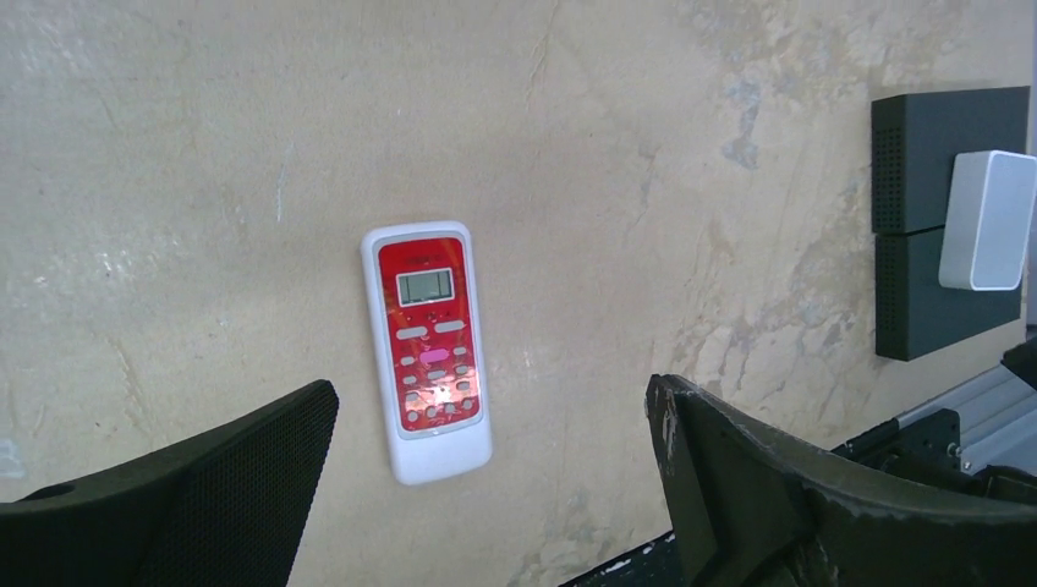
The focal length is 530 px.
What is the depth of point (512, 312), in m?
0.296
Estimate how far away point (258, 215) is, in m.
0.240
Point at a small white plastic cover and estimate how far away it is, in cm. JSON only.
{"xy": [996, 174], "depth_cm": 38.3}
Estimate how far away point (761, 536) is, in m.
0.083
